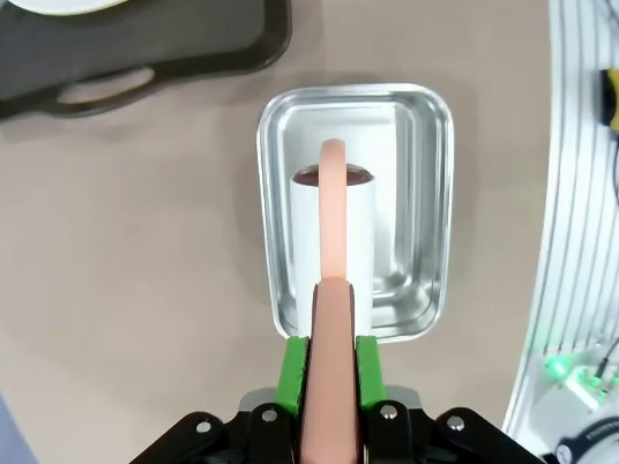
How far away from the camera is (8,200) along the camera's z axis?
1.021 ft

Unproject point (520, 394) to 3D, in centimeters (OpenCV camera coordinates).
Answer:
(33.9, 25.9, 58.1)

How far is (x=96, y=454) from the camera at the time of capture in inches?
15.87

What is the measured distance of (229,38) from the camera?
0.922 feet

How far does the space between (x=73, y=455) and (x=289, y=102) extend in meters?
0.471

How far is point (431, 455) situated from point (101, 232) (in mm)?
314

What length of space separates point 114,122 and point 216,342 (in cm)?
20.7

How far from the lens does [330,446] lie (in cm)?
10.5

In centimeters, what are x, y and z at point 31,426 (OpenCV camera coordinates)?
(-33.9, 22.9, 38.9)

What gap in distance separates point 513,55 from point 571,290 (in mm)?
399

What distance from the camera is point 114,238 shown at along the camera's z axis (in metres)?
0.328

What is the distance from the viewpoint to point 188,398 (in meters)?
0.381

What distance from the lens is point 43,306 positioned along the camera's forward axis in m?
0.343

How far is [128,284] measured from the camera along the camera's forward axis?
34.1cm

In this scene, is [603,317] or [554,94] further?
[603,317]

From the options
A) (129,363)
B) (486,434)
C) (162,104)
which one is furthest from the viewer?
(129,363)

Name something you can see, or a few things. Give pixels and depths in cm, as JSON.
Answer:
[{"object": "roll", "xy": [351, 227], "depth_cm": 19.9}]

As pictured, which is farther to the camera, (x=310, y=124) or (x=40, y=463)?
(x=40, y=463)
